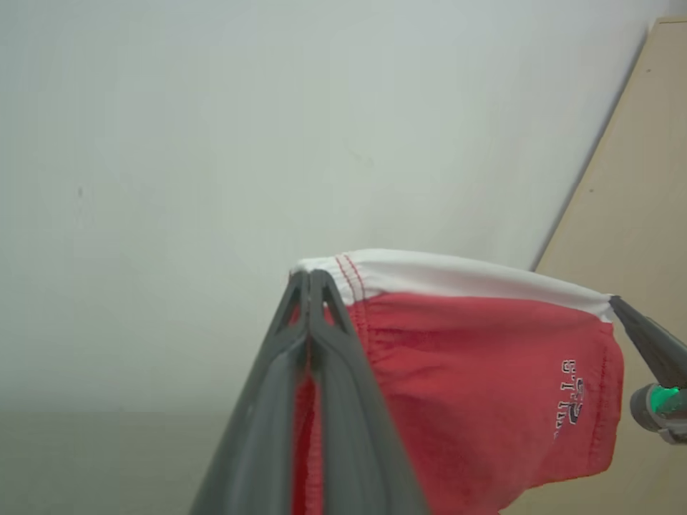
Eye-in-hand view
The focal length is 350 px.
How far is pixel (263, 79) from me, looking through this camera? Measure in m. Its depth is about 0.55 m.
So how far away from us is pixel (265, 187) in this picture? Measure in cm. Roughly 62 cm from the viewpoint.
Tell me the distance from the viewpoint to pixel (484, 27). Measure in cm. Roughly 78 cm.
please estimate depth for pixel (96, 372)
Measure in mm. Around 513 mm.
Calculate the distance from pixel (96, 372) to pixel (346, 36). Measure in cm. Estimated: 67 cm.
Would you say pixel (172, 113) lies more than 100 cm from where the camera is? no
